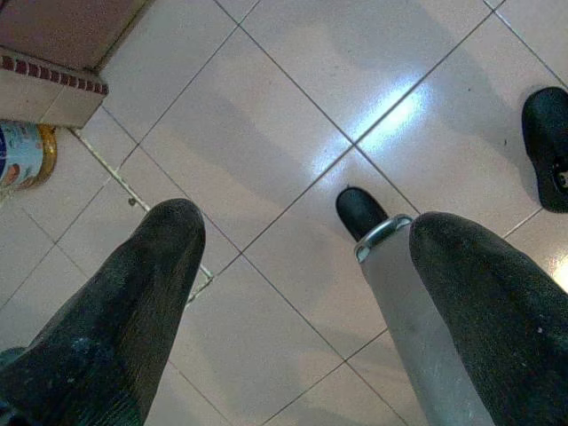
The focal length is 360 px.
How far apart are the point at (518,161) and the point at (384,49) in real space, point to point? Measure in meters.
About 0.287 m
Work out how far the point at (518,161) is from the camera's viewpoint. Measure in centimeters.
About 57.7 cm
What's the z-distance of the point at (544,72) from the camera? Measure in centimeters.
About 55.4 cm
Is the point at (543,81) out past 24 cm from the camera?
Yes
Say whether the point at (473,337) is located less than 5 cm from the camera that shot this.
No
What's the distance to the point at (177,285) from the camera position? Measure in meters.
About 0.081 m
